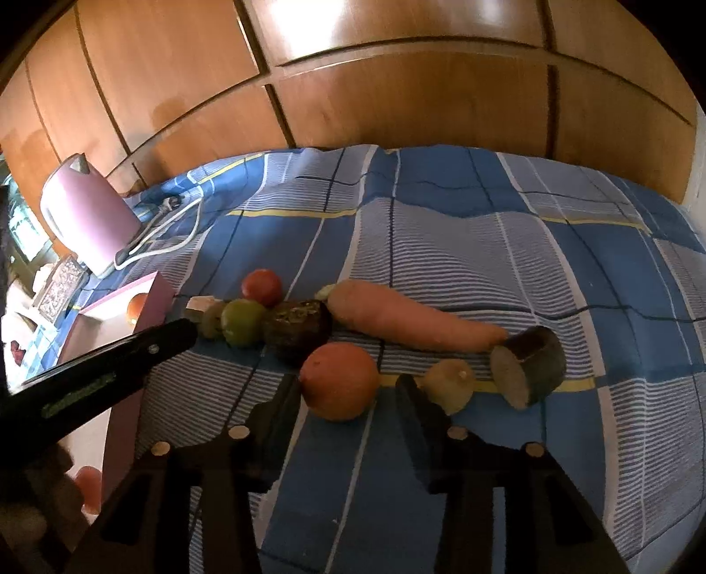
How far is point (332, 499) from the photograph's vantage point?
0.104 meters

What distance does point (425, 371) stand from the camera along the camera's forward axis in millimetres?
138

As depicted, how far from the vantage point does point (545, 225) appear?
0.174 meters

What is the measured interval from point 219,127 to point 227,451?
1.517ft

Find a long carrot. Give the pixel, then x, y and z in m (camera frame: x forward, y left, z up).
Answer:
(411, 317), at (0.141, -0.034, -0.005)

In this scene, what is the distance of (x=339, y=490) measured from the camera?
0.106 meters

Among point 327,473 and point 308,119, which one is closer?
point 327,473

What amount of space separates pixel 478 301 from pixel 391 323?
5.8 centimetres

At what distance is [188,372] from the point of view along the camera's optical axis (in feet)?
0.562

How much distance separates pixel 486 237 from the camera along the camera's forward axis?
18.5 cm

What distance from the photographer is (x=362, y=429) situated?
4.92 inches

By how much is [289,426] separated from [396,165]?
292 mm

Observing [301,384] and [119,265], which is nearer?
[301,384]

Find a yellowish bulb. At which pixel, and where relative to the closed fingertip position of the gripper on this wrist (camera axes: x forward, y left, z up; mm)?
(450, 384), offset (-17, -45, 2)

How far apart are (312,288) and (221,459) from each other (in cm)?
14.9

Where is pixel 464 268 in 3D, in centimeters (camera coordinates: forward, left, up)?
(17.0, -7.9, 2.7)

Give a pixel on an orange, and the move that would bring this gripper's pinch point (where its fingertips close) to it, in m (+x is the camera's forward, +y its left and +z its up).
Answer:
(339, 381), offset (-0.016, 0.004, 0.005)

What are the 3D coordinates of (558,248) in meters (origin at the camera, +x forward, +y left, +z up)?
(0.154, -0.158, 0.045)

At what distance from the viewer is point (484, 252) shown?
0.176 metres

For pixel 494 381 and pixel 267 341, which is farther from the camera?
pixel 267 341

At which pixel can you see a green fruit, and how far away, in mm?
[241,322], 161 mm

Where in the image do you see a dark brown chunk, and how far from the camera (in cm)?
[300, 329], 15.1 cm

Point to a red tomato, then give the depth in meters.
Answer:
[261, 287], 0.181 meters
